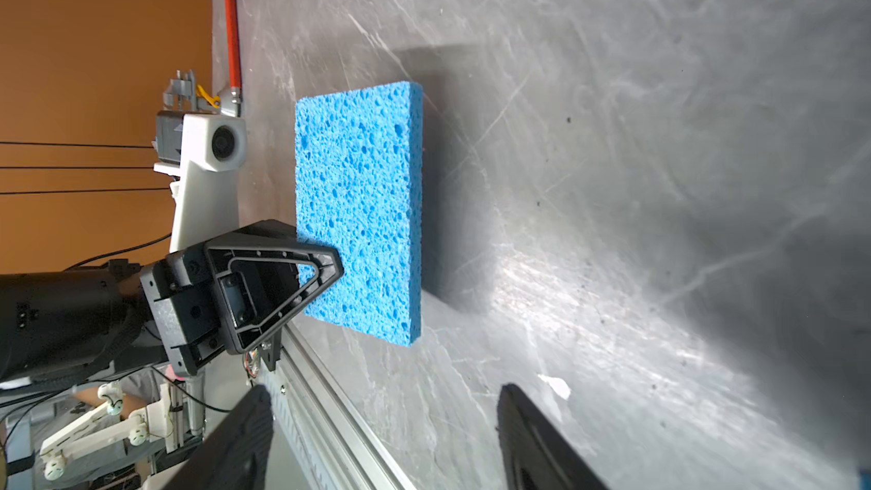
Q: How far should the hand move laterally to line up with the skewed blue sponge seen at (359,130)?
A: Just about 1.5 cm to the left.
Q: In the direction the gripper is pointing, how far off is the skewed blue sponge seen at (359,130)?
A: That'd be 11.5 cm.
